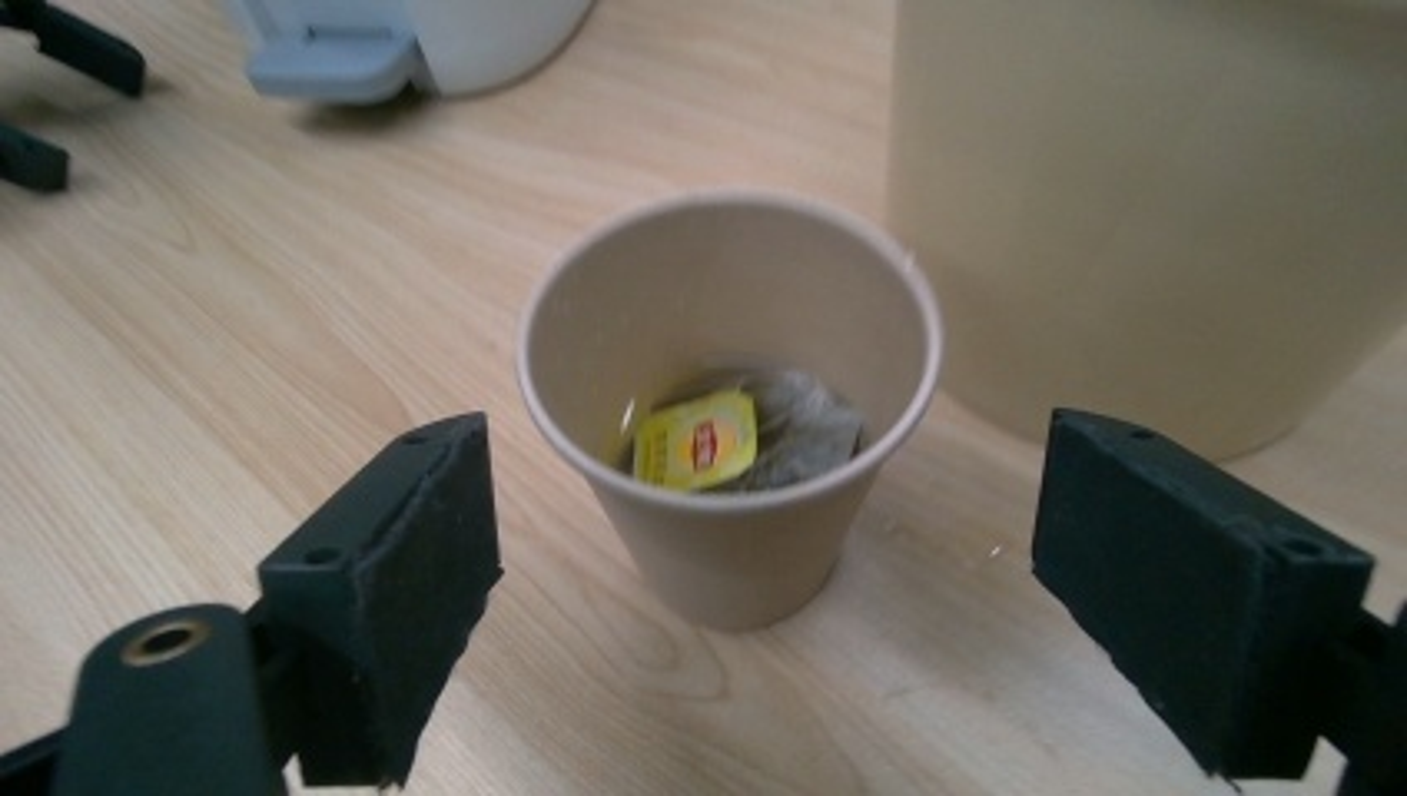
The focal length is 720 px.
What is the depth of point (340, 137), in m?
0.319
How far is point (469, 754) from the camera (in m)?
0.163
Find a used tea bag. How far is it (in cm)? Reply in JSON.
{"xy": [794, 426], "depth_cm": 17.6}
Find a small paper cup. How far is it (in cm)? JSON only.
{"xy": [731, 449], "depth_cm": 17.1}
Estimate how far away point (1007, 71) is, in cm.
14.3
